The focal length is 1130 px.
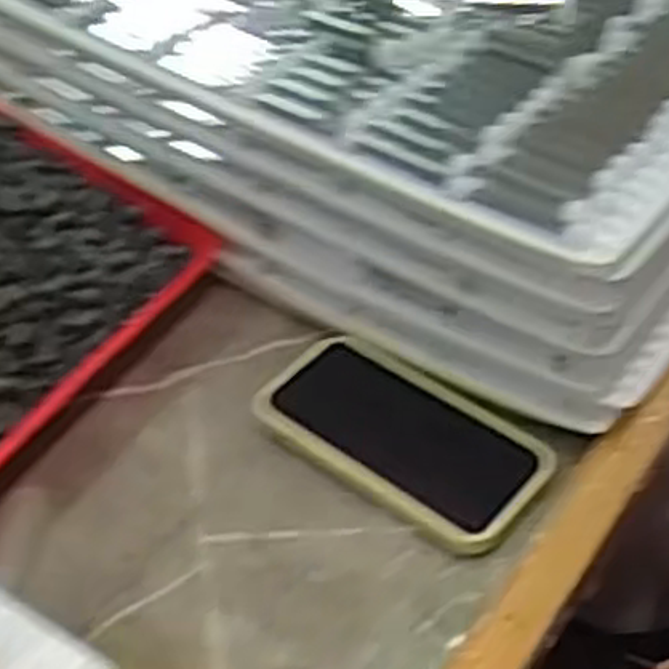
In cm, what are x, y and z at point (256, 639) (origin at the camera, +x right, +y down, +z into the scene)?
(-3.6, 14.1, 52.9)

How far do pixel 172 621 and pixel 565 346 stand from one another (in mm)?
232

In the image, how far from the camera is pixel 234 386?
646mm

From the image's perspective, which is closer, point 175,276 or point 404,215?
point 404,215

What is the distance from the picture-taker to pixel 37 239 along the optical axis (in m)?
0.654

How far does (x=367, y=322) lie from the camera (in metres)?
0.643

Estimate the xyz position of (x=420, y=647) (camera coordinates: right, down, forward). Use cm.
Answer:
(3.9, 14.4, 52.4)

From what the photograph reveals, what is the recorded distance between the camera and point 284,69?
2.084 ft

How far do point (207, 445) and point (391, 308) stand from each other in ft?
0.412

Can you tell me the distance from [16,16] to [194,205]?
0.167 m

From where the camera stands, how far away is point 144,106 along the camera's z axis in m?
0.674

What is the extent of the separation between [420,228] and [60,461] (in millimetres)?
225

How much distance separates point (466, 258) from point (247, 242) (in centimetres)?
16.0

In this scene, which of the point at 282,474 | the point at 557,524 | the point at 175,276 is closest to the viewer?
the point at 557,524

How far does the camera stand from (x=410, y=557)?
22.02 inches

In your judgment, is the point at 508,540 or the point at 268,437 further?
the point at 268,437

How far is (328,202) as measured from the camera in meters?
0.612

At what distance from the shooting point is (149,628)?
53.3 cm

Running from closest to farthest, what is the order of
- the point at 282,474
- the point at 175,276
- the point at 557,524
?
the point at 557,524, the point at 282,474, the point at 175,276

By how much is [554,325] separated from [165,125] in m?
0.266

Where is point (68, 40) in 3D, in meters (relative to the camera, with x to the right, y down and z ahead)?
(-0.161, -0.177, 0.681)

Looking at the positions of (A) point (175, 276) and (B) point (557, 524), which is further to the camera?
(A) point (175, 276)

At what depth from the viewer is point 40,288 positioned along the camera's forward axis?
0.637 metres
